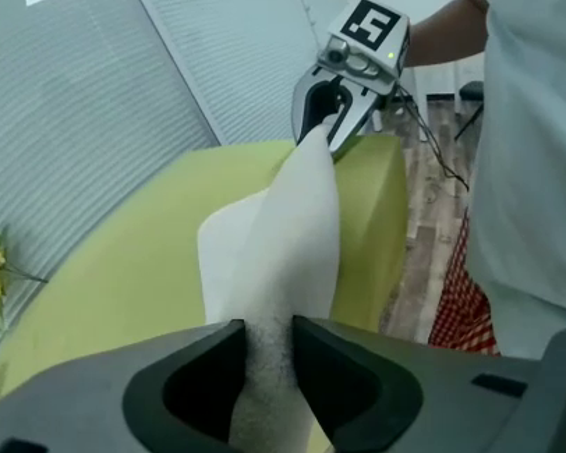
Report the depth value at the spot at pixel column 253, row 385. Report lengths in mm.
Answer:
I'd say 106 millimeters.
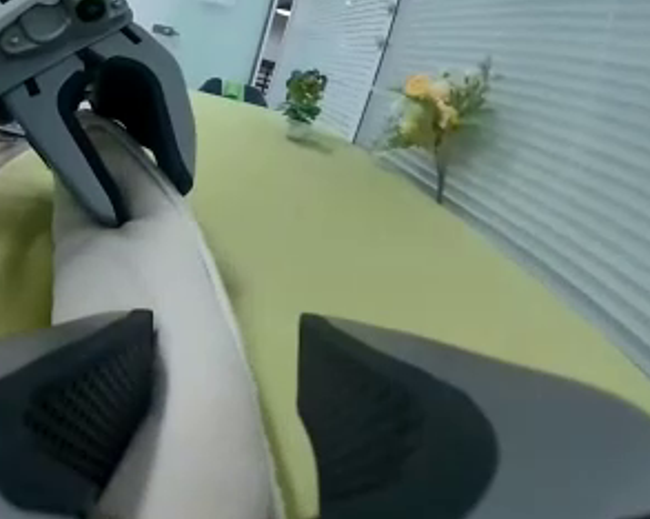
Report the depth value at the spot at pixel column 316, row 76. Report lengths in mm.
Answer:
I'd say 708 millimeters.
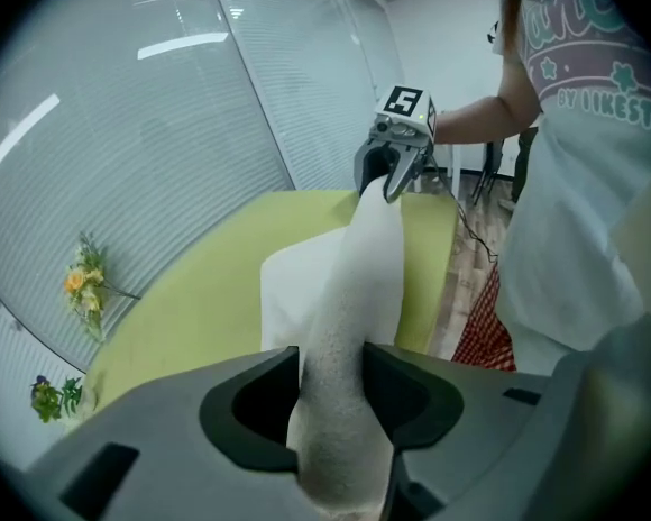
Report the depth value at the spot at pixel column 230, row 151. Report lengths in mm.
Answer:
I'd say 462 millimeters.
